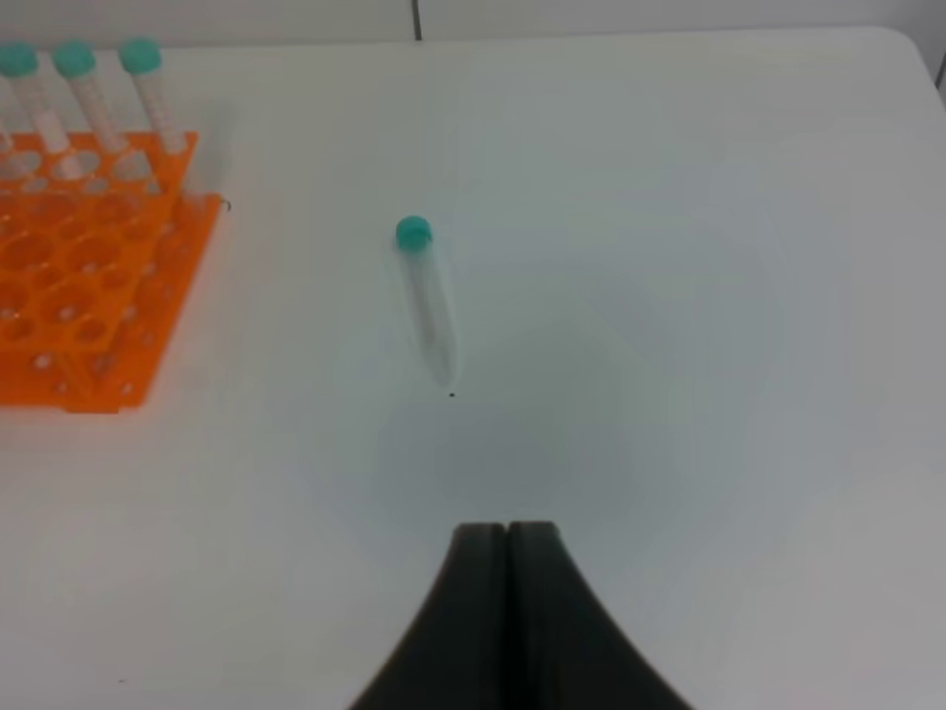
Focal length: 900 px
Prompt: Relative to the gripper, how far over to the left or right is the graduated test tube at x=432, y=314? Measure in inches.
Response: 0.6 in to the left.

